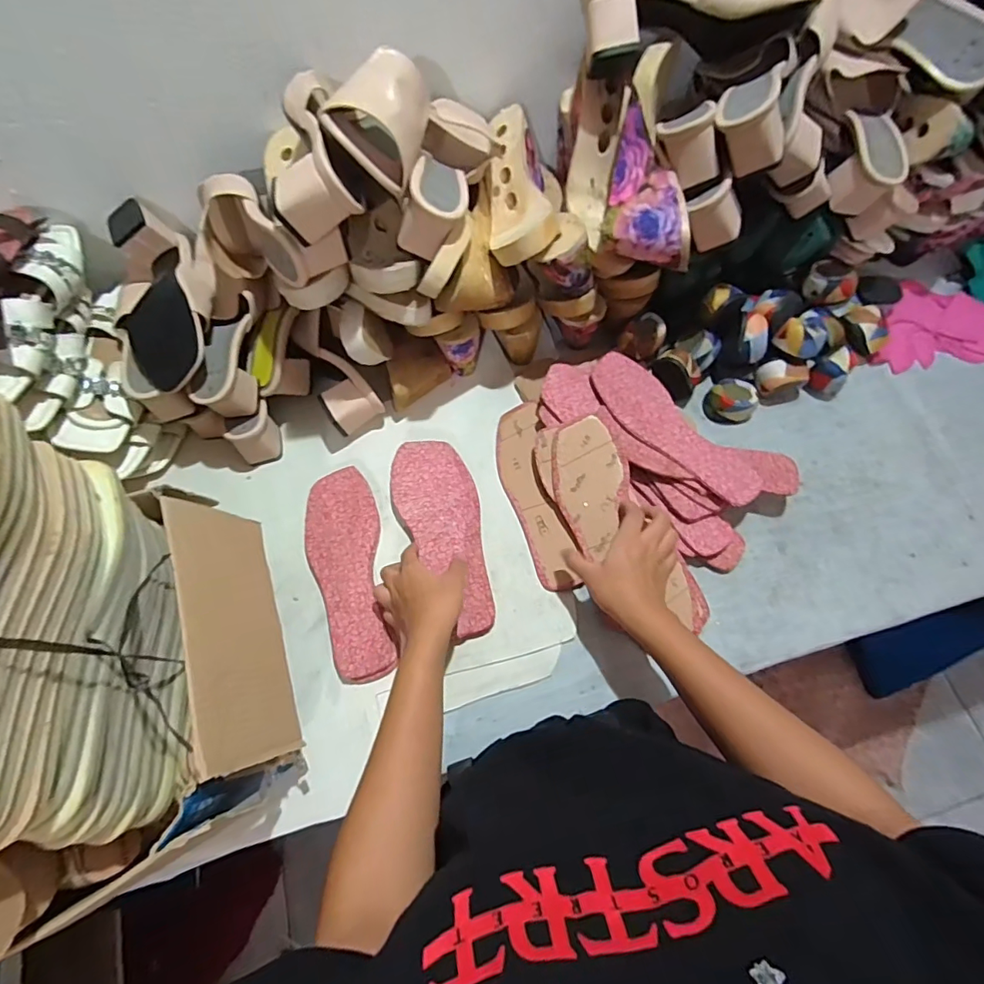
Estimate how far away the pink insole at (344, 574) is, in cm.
58.5
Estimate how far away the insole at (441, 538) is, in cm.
59.6
